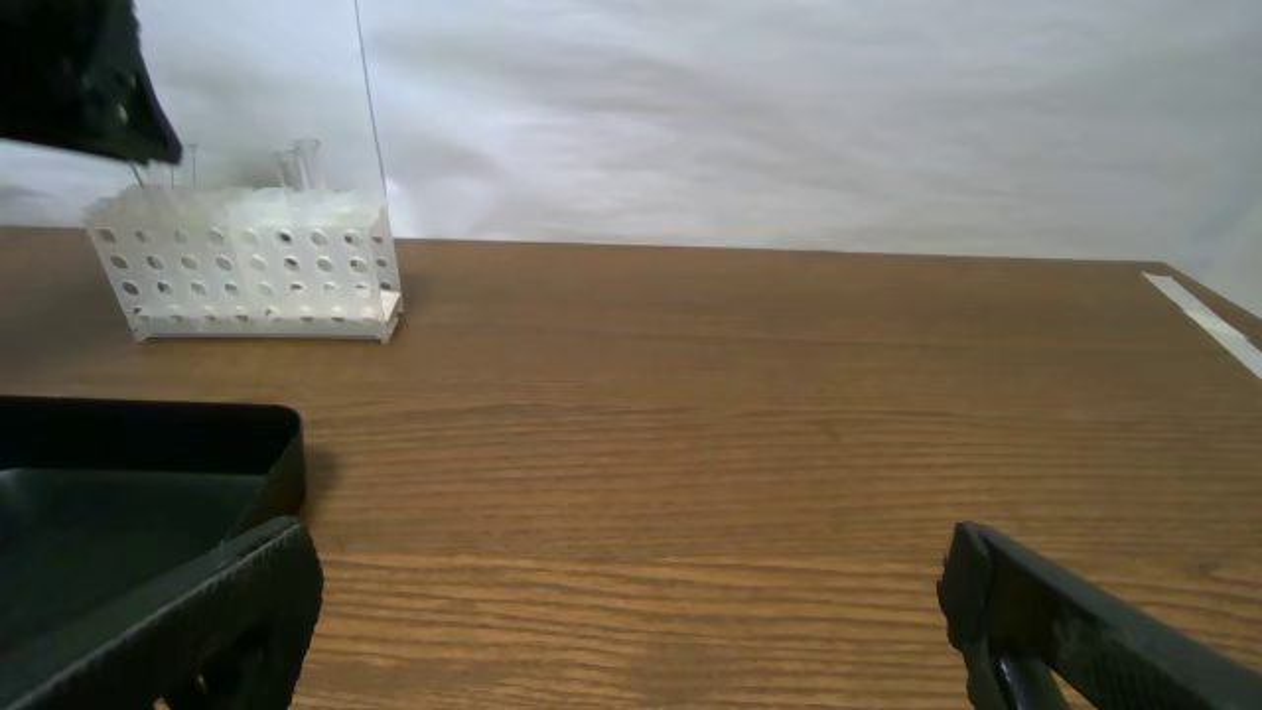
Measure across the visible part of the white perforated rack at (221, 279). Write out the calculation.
Real span: about 18.7 cm
Opposite edges: (113, 287), (399, 276)
Span in pixels = sqrt((399 - 113)^2 + (287 - 276)^2) = 286 px
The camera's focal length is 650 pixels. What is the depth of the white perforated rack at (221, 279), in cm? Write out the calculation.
Distance from the camera = focal length * real span / span in pixels = 650 * 18.7 / 286 = 42.5 cm
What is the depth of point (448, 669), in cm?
25.6
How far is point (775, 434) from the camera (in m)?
0.39
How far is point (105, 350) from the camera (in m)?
0.44
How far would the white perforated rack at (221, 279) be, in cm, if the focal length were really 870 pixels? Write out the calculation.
Distance from the camera = focal length * real span / span in pixels = 870 * 18.7 / 286 = 56.9 cm
